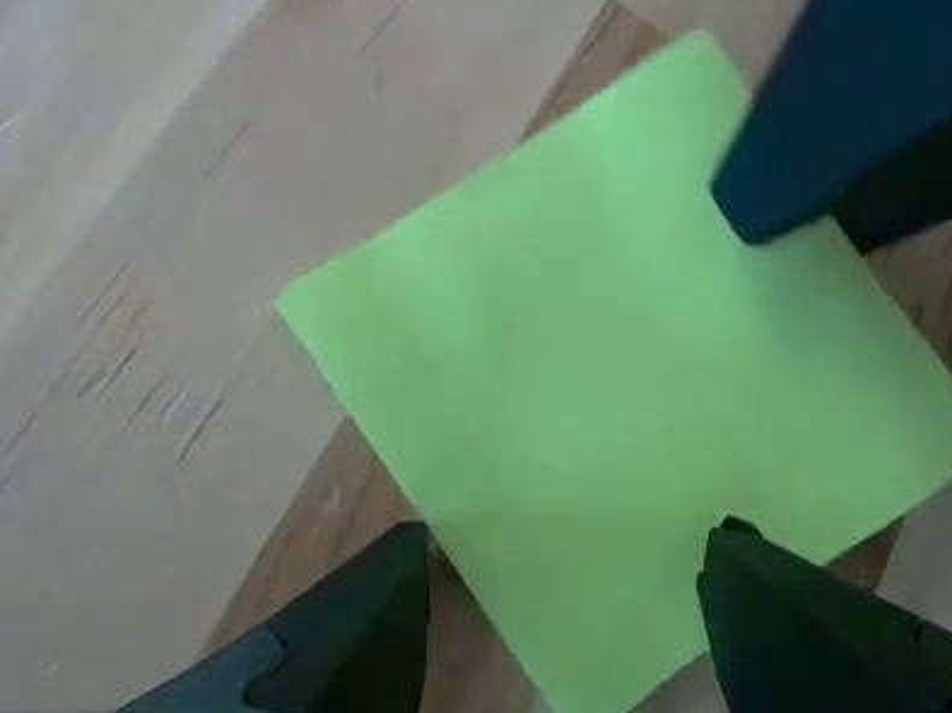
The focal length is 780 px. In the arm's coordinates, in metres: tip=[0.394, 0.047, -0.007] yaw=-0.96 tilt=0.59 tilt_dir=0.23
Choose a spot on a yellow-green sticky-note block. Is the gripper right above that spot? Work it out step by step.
Yellow-green sticky-note block: pixel (615, 376)
Where the gripper would land: (579, 564)
Gap right in the image ≈ 0.005 m
Gap up in the image ≈ 0.026 m
Image right, in the arm's axes = (cos(yaw), sin(yaw)) = (cos(-0.96), sin(-0.96)) = (0.574, -0.819)
Image up, in the arm's axes = (-sin(yaw), cos(yaw)) = (0.819, 0.574)
Move = gap right × image right + gap up × image up = 0.005 × (0.574, -0.819) + 0.026 × (0.819, 0.574) = (0.024, 0.011) m
Target = tip + move = (0.394, 0.047) + (0.024, 0.011) = (0.418, 0.058) m
Length of the move = √(0.024² + 0.011²) = 0.026 m
Lined up (within 0.02 m)? 0.026 ≥ 0.02, so no
